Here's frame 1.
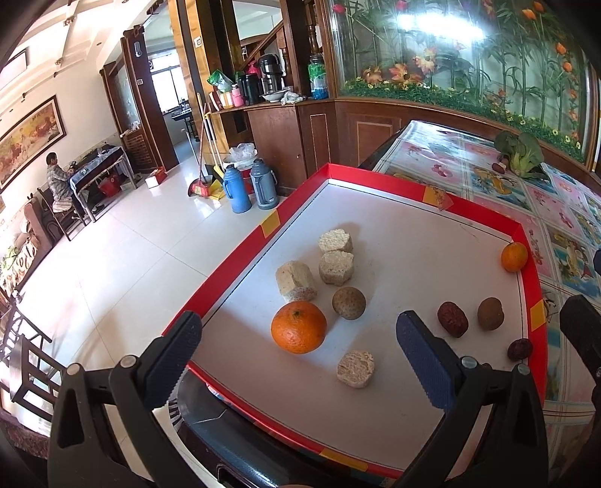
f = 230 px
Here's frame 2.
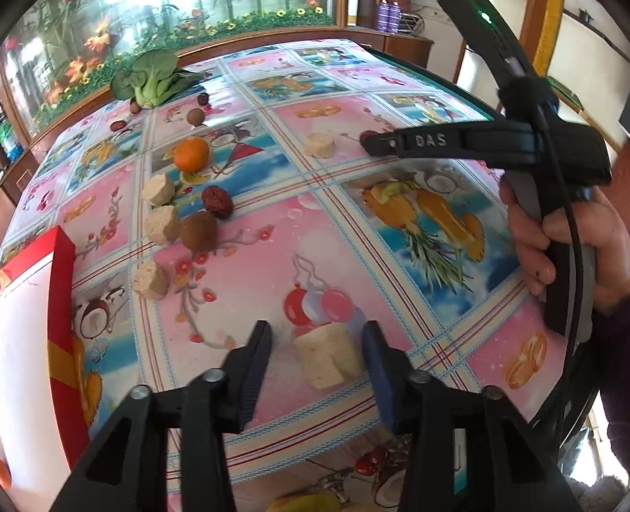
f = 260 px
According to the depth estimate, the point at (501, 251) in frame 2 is 152 millimetres from the camera.
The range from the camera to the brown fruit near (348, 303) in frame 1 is 142 millimetres.
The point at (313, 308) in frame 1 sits 131 millimetres from the camera.
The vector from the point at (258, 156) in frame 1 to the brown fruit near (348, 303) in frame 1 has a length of 1673 millimetres.
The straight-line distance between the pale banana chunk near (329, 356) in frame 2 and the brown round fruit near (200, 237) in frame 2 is 98 millimetres.
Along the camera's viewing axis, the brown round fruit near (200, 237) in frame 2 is 139 millimetres out.
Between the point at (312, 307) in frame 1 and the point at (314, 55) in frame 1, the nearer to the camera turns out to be the point at (312, 307) in frame 1.
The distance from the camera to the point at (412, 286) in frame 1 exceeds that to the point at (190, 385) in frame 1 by 35 millimetres.
